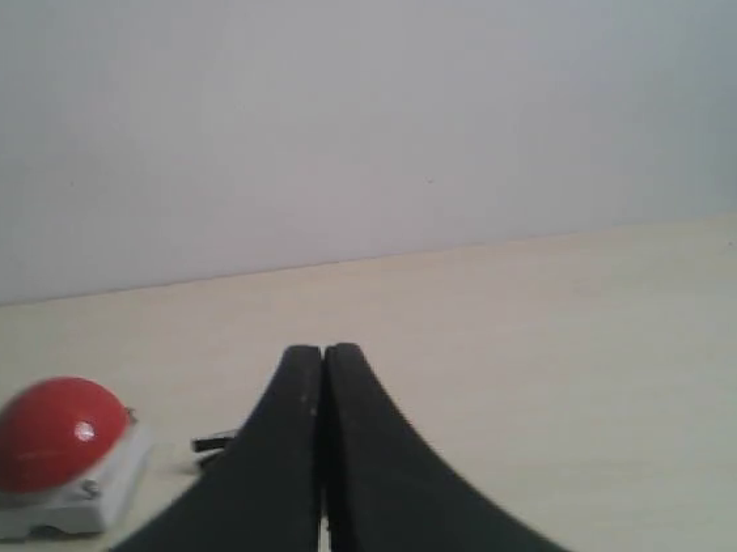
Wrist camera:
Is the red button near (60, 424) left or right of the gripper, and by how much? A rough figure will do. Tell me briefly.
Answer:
Maybe 16 cm left.
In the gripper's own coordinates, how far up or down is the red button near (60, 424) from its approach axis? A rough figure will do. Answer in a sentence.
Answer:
Move 19 cm down.
